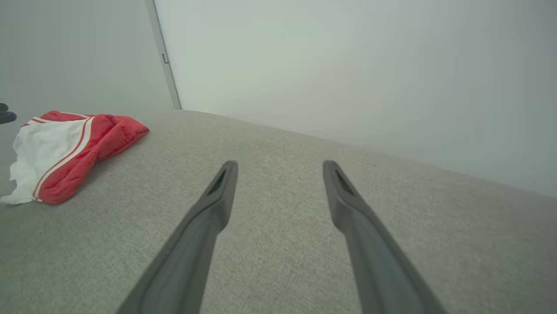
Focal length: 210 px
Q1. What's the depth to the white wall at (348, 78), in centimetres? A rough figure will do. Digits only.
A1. 50

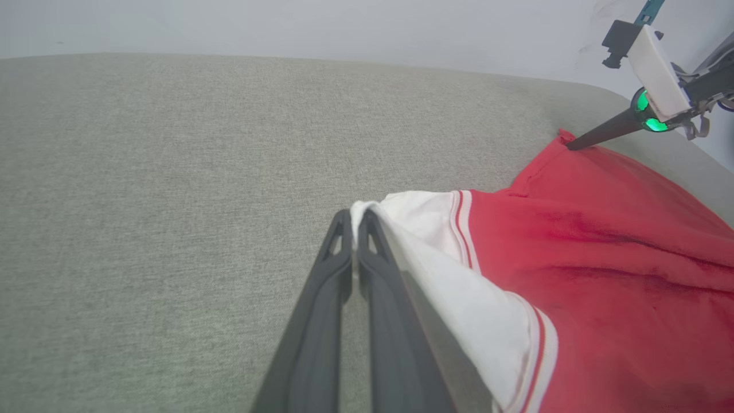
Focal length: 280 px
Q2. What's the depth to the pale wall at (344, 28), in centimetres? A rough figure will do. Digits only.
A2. 53

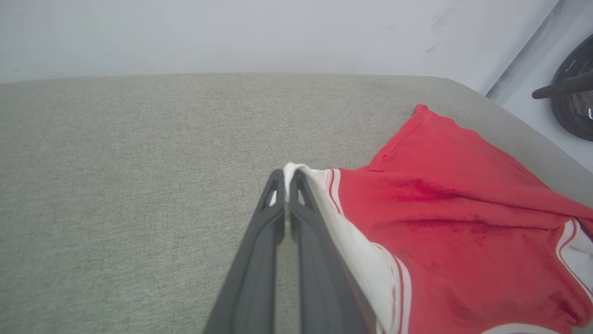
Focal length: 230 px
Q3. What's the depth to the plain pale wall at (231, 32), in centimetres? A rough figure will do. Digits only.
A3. 52

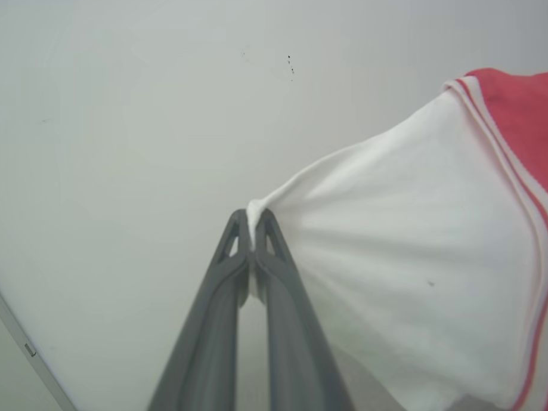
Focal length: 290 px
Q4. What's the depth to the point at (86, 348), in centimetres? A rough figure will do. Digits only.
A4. 65

